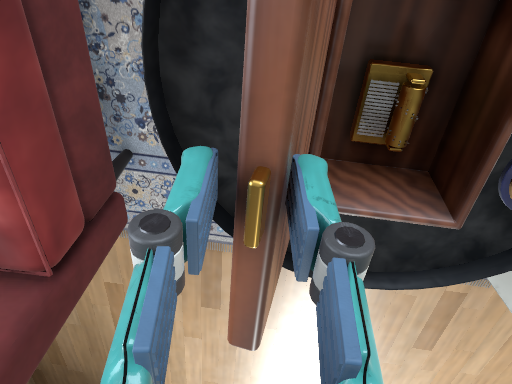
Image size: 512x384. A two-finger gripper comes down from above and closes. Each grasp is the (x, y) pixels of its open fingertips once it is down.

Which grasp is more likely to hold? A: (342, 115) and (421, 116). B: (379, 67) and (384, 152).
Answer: A

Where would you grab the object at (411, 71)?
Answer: [[345, 99], [424, 110]]

